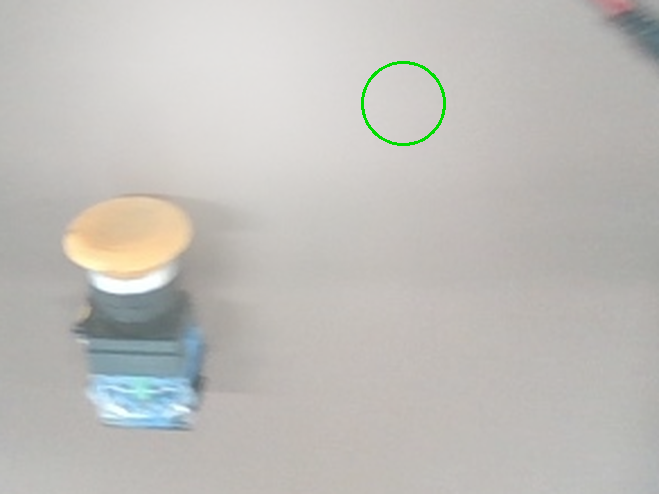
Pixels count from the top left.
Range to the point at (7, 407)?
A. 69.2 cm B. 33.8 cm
B
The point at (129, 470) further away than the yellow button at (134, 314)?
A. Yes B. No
A
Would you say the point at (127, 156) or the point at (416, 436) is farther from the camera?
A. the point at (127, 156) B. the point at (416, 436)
B
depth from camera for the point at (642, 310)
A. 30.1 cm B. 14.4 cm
A
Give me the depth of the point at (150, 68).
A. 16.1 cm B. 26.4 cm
B
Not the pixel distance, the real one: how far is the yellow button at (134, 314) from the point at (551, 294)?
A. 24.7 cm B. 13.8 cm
B
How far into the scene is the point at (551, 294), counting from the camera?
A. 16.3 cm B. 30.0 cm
B
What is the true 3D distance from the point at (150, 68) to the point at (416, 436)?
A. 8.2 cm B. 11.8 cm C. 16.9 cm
C
